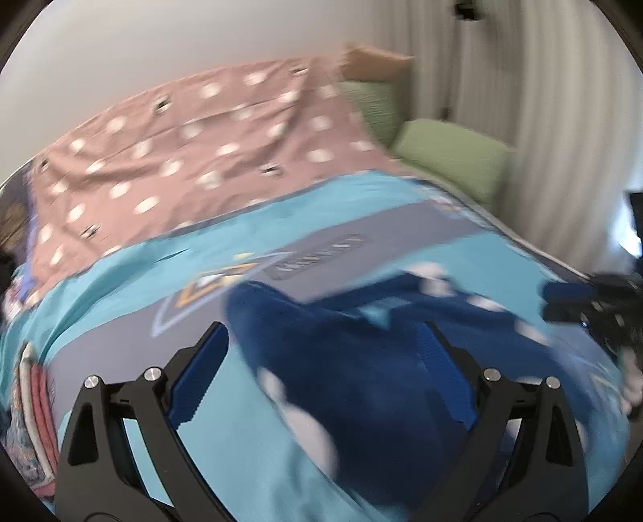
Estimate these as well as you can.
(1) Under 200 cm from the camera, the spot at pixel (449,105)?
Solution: Yes
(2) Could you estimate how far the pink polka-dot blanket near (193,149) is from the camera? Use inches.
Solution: Roughly 28.3 in
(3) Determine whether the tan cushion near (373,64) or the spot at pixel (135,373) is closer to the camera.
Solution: The spot at pixel (135,373)
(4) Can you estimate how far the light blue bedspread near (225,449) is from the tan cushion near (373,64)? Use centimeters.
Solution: Roughly 143.8 cm
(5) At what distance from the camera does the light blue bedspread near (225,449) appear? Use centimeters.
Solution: Roughly 15.4 cm
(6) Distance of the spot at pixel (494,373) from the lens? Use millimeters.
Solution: Roughly 63 mm
